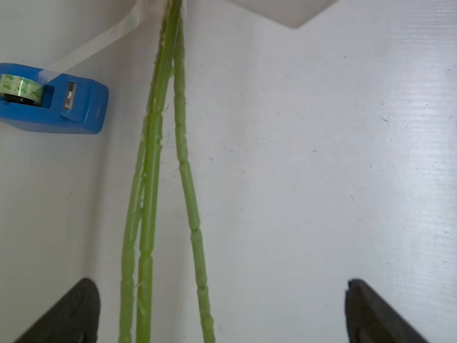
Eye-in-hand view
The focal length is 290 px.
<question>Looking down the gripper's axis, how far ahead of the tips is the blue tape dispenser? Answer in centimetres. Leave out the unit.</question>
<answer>20.2</answer>
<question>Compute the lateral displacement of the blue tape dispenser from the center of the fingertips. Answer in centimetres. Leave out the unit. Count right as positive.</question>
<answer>-16.0</answer>
